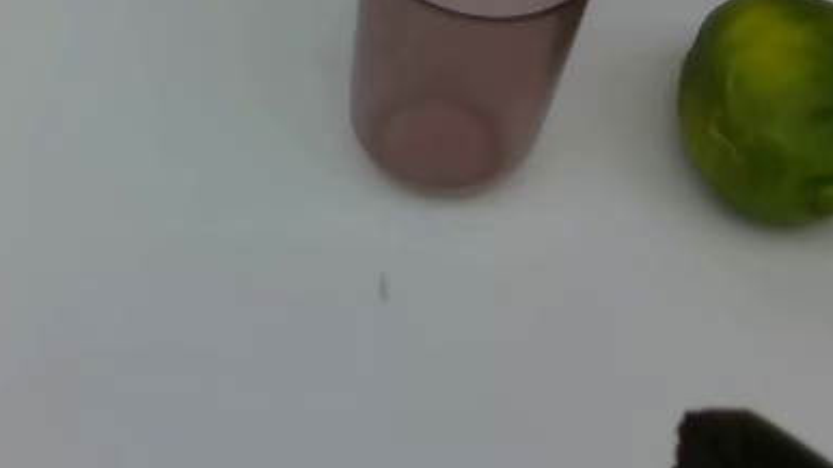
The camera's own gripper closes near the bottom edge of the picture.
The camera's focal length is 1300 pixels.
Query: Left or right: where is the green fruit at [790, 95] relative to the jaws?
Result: I'd say right.
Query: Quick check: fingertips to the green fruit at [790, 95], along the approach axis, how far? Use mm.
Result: 270 millimeters or so.
